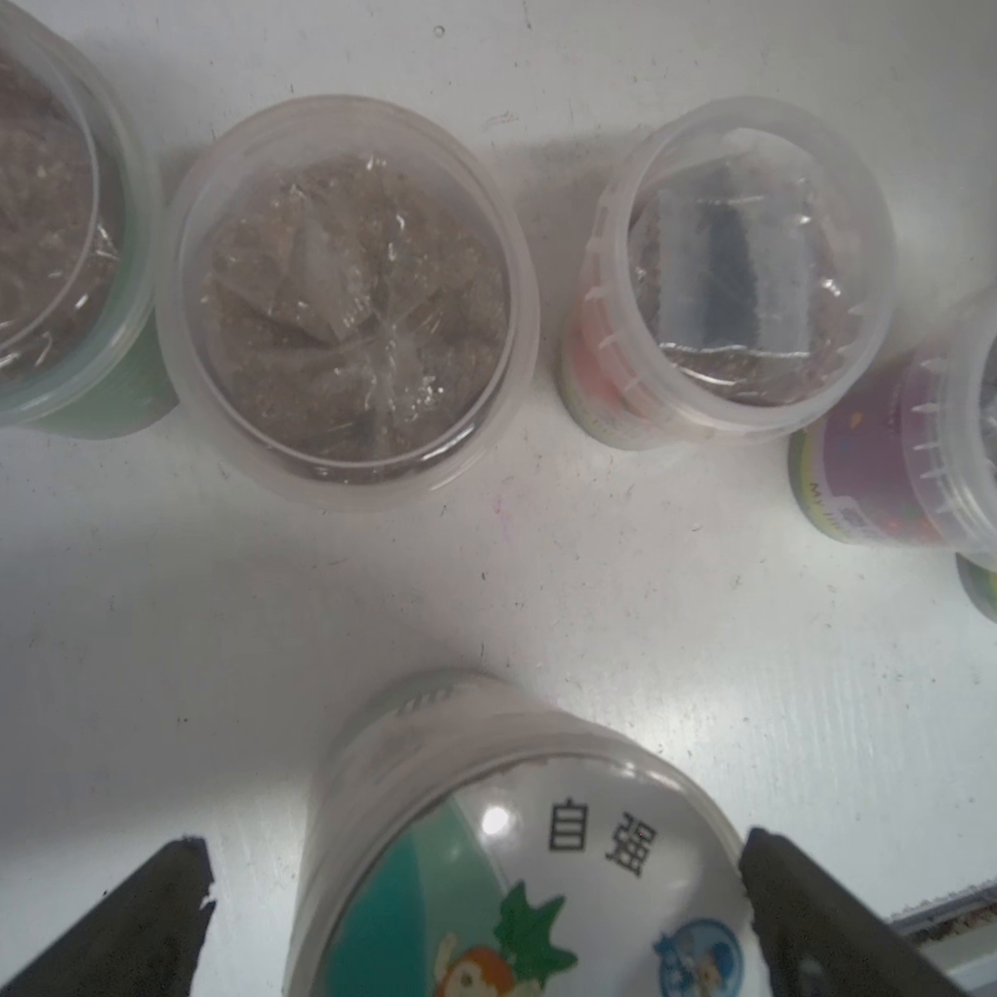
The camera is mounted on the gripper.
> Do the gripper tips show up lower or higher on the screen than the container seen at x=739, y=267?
lower
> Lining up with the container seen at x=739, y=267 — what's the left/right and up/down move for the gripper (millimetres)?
right by 70 mm, then up by 81 mm
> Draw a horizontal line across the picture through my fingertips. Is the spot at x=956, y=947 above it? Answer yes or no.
no
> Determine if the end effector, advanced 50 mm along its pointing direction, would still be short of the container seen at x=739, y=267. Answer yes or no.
yes
